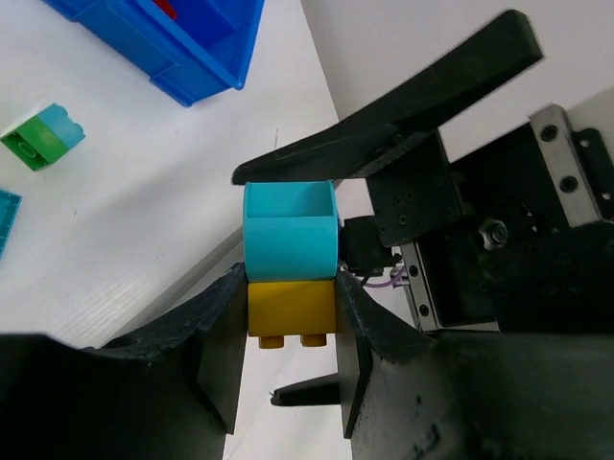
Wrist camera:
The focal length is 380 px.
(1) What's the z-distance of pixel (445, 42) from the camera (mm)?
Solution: 645mm
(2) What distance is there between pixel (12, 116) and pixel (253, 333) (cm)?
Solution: 28.9cm
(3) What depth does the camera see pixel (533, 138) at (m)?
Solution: 0.149m
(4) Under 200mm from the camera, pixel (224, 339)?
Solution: yes
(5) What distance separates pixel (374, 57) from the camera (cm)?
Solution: 71.2cm
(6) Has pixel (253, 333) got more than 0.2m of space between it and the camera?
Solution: no
